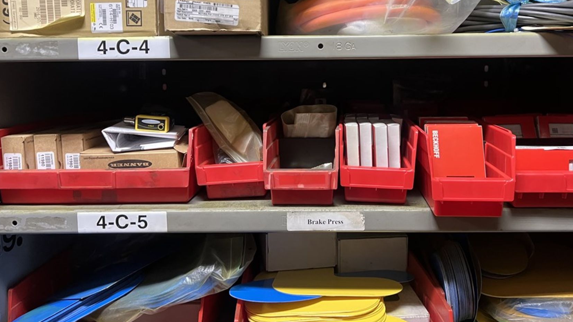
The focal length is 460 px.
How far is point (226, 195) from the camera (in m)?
0.657
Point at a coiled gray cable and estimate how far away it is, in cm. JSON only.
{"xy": [554, 14], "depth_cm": 60.5}
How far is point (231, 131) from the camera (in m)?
0.677
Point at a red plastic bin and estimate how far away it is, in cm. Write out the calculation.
Position in the image: (471, 187)
Endpoints: (423, 196), (515, 162)
Size in pixels = sqrt((515 - 423)**2 + (196 - 162)**2) = 98 px
Actual size ~ 12.7 cm
Distance = focal length * actual size / size in pixels = 460 * 12.7 / 98 = 59.6 cm
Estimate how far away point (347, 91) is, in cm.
96.0
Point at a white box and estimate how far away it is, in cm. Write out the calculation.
Position in the image: (299, 250)
Endpoints: (263, 253), (335, 248)
Size in pixels = sqrt((335 - 263)**2 + (253 - 248)**2) = 72 px
Actual size ~ 11.6 cm
Distance = focal length * actual size / size in pixels = 460 * 11.6 / 72 = 74.1 cm
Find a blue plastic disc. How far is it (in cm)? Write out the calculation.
Position in the image: (265, 293)
Endpoints: (230, 289), (320, 296)
Size in pixels = sqrt((320 - 230)**2 + (296 - 289)**2) = 90 px
Actual size ~ 13.3 cm
Distance = focal length * actual size / size in pixels = 460 * 13.3 / 90 = 68.0 cm
